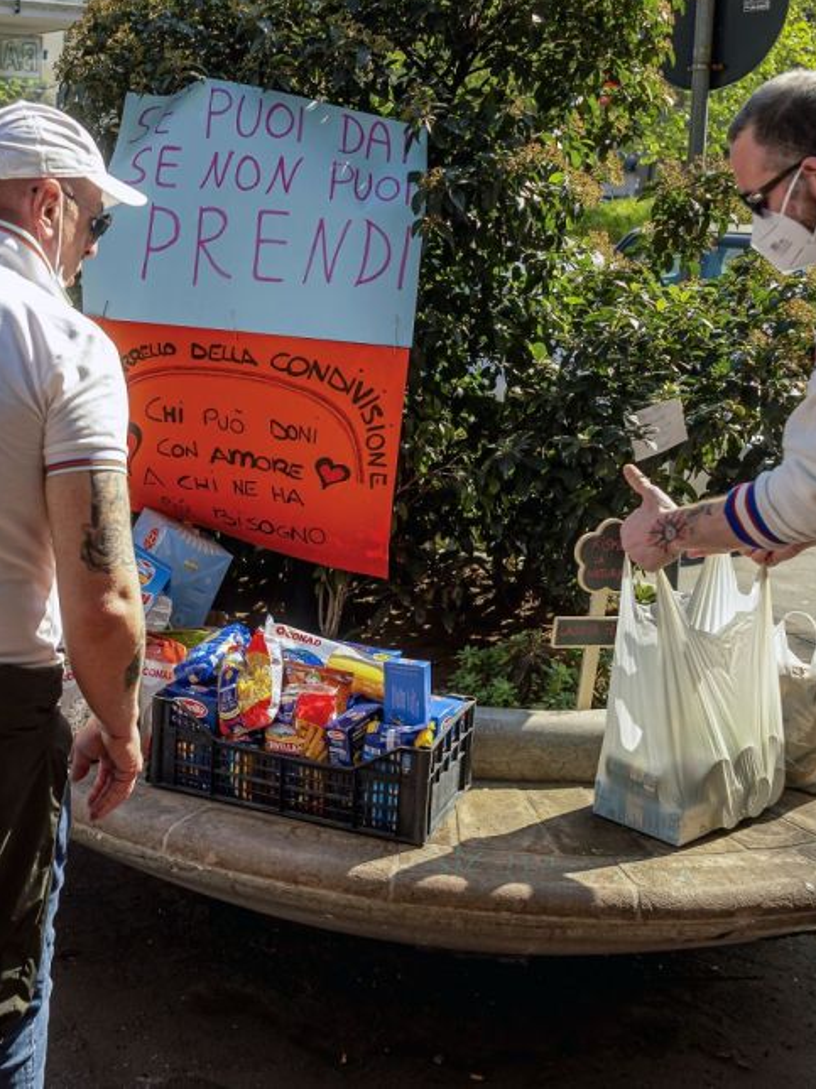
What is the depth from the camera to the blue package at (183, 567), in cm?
420.7
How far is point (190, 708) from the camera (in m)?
3.463
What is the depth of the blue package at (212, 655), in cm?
352.0
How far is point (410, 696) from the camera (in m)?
3.299
